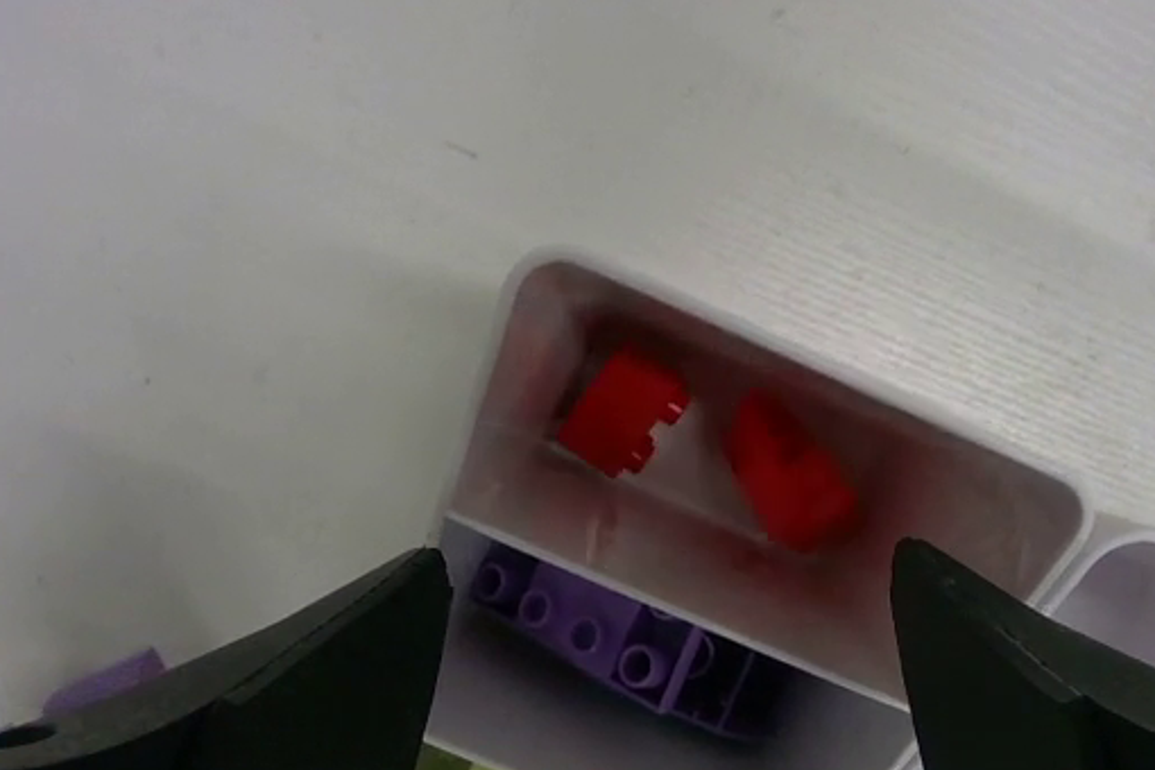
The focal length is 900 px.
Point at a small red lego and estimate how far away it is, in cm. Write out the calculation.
Location: (632, 395)
Edge pixels: (590, 460), (660, 366)
Apparent size = √((660 - 590)² + (460 - 366)²) = 117 px
Actual size ≈ 3.0 cm
Depth = focal length × actual size / apparent size = 900 × 3.0 / 117 = 23.1 cm
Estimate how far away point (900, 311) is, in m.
0.264
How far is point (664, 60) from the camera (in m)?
0.255
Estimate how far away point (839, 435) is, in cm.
25.6
